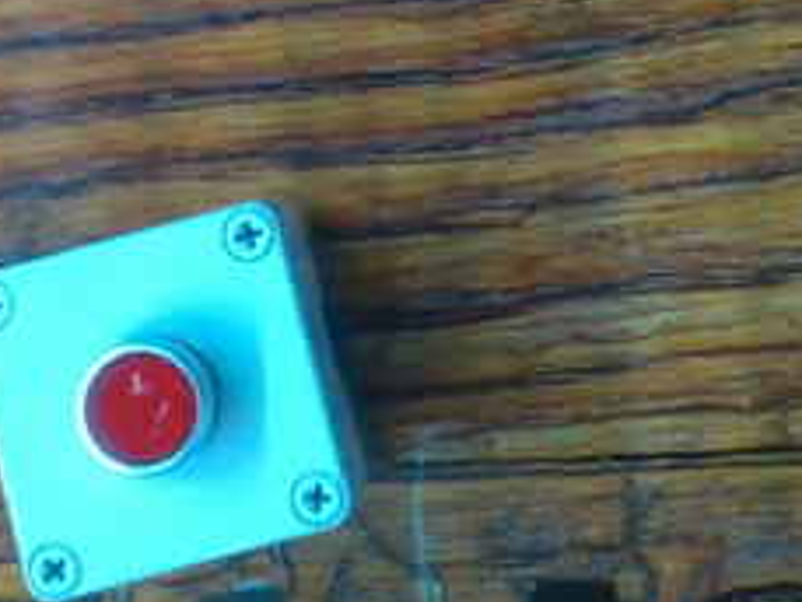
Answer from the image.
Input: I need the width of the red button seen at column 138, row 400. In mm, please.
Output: Roughly 24 mm
